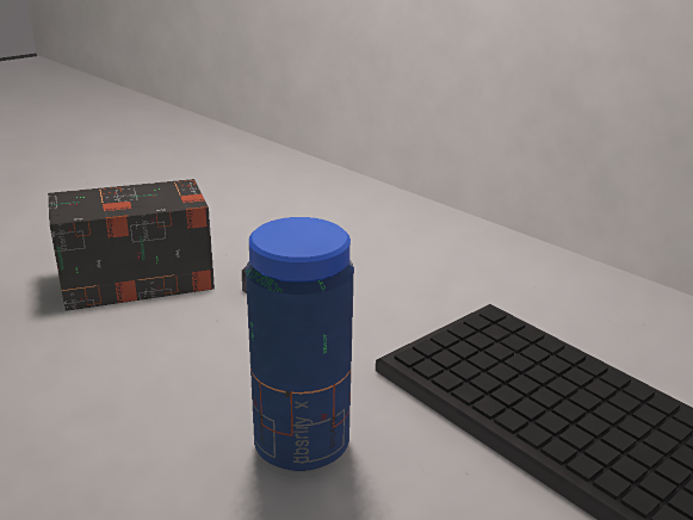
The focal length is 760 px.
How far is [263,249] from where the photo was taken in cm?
40.6

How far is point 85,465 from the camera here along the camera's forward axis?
1.546 ft

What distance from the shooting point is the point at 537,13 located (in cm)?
70.0

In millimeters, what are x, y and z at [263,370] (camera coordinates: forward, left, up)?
(436, 48, -63)

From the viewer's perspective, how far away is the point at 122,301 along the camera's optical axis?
25.40 inches

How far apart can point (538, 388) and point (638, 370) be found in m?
0.102

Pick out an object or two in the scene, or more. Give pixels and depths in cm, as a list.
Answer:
- keyboard (641,463): 45.4 cm
- jar (299,340): 41.7 cm
- box (130,242): 62.5 cm

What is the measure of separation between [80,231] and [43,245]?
155 millimetres

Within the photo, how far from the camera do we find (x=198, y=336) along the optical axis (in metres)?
0.602

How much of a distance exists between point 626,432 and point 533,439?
0.209 feet

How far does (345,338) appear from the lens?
434 millimetres

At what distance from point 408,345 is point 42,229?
0.413 meters

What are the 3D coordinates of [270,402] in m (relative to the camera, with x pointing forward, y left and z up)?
(0.443, 0.044, -0.083)

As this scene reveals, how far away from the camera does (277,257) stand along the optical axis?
401mm

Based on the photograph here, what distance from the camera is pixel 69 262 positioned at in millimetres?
616
